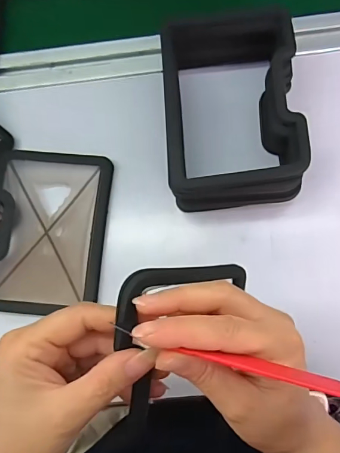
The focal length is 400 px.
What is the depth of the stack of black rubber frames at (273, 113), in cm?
33.9
